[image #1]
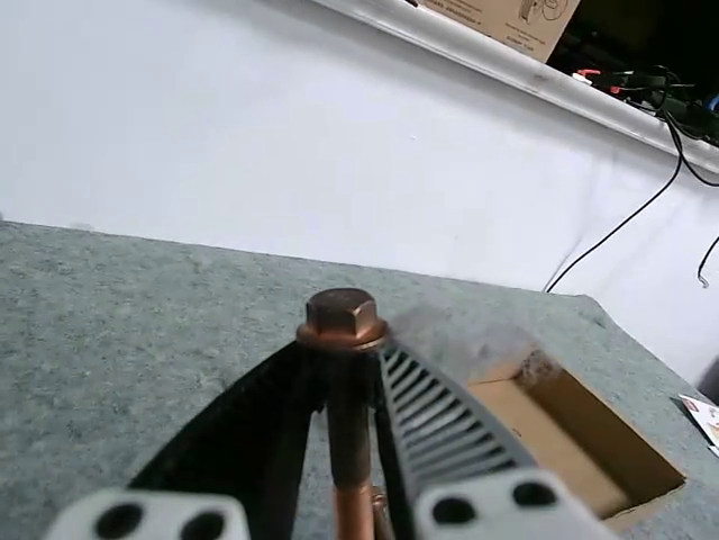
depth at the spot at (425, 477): 0.081 m
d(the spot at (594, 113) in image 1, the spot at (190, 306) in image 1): 0.458 m
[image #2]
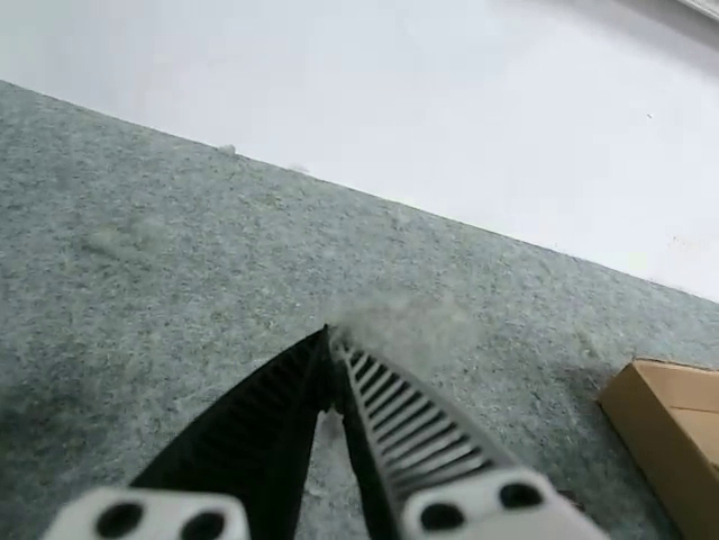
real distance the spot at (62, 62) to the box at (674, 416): 0.474 m
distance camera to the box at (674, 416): 0.292 m
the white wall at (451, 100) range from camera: 0.414 m
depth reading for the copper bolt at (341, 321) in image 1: 0.112 m
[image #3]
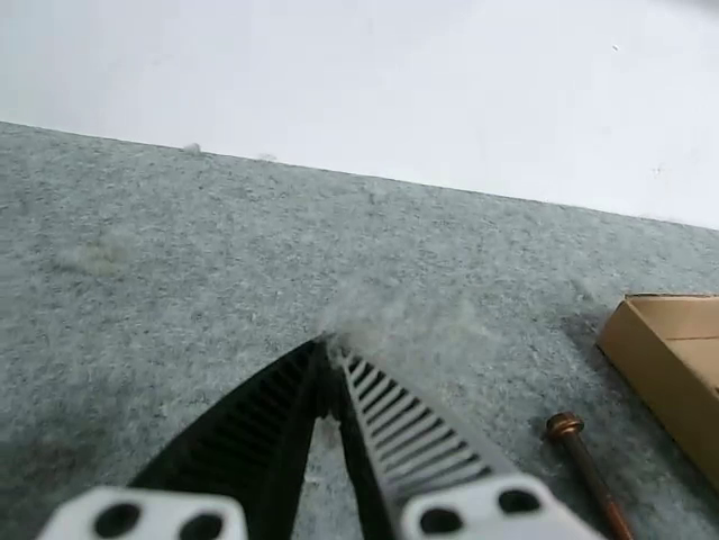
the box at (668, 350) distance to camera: 0.288 m
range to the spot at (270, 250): 0.338 m
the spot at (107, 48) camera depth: 0.363 m
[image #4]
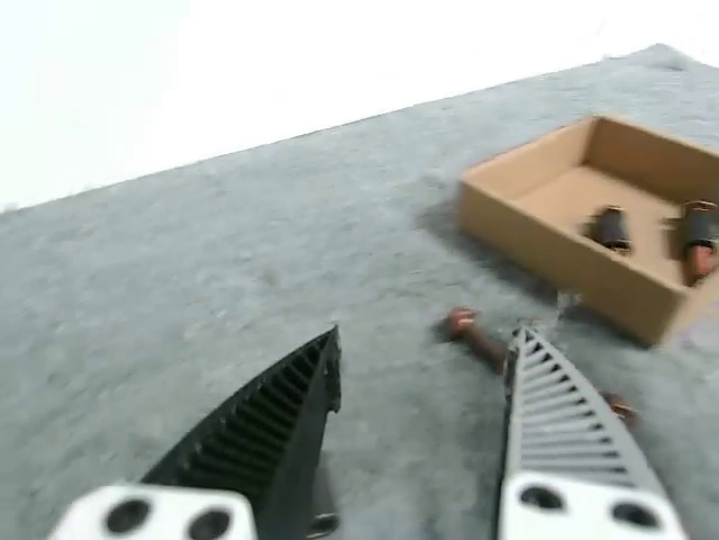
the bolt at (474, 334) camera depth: 0.270 m
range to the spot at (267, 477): 0.088 m
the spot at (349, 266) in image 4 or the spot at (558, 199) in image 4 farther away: the spot at (558, 199) in image 4
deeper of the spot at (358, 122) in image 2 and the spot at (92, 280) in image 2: the spot at (358, 122) in image 2
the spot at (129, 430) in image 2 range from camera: 0.209 m
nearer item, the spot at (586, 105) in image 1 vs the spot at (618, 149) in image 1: the spot at (586, 105) in image 1
